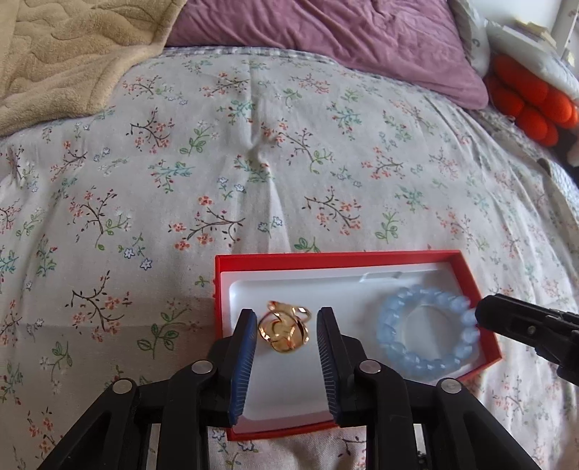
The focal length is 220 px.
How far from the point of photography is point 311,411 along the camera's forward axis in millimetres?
113

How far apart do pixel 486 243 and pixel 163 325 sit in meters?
0.347

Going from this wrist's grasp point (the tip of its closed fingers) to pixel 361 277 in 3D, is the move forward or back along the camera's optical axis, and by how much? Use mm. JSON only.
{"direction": "forward", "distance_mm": 35}

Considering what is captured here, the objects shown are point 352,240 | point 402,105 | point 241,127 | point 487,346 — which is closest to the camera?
point 487,346

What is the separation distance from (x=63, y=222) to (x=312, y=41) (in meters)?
0.516

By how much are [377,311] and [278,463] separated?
0.116 meters

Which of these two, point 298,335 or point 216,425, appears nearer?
point 216,425

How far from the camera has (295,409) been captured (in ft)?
0.373

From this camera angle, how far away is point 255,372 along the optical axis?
0.403 feet

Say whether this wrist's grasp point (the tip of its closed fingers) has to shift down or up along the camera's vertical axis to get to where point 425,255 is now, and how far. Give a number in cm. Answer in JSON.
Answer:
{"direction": "up", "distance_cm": 2.6}

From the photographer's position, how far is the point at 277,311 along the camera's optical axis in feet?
0.441

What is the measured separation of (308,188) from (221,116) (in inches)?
5.04

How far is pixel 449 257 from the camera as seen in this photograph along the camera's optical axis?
0.180 m

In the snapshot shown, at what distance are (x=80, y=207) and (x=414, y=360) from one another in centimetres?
29.4

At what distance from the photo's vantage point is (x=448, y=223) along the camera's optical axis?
26.5cm

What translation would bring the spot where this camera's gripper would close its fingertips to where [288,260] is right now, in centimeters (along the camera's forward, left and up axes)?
(1.6, 0.1, 2.5)

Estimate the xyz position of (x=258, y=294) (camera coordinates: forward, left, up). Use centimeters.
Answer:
(14.4, 1.7, -2.8)

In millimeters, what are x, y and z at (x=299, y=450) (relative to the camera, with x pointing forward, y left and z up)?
(128, -6, -128)

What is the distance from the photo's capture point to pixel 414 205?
0.267 metres

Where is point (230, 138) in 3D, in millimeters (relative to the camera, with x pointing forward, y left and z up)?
(263, 63, 111)

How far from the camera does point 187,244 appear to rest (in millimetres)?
191

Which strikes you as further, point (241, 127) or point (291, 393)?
point (241, 127)

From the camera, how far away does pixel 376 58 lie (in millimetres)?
441

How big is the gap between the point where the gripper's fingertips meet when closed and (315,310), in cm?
2.3

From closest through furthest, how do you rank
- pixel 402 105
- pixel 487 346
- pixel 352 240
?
pixel 487 346, pixel 352 240, pixel 402 105

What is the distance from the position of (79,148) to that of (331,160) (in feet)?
0.988
